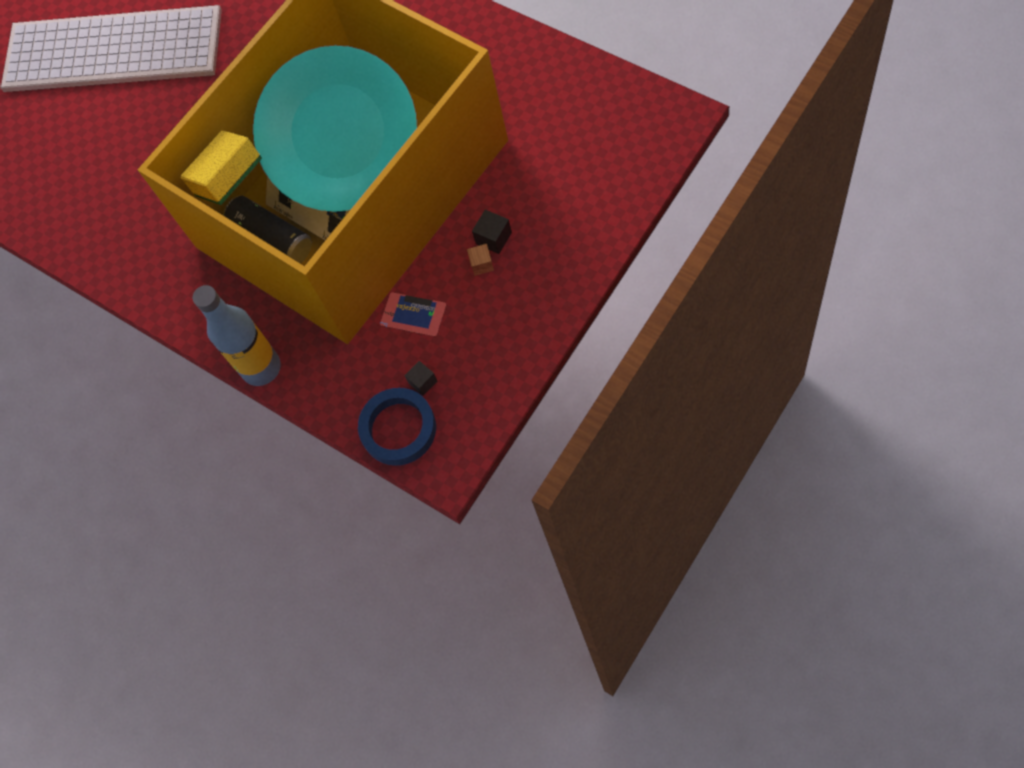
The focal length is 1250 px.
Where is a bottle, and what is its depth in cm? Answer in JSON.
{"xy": [237, 338], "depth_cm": 165.5}
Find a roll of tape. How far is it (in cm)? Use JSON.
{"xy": [382, 404], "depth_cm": 173.4}
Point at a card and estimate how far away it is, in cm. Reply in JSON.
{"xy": [413, 314], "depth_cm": 179.8}
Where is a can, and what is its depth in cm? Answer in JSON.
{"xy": [268, 228], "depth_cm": 181.9}
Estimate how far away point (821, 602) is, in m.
2.397
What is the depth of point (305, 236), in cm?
182.0
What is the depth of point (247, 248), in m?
1.673
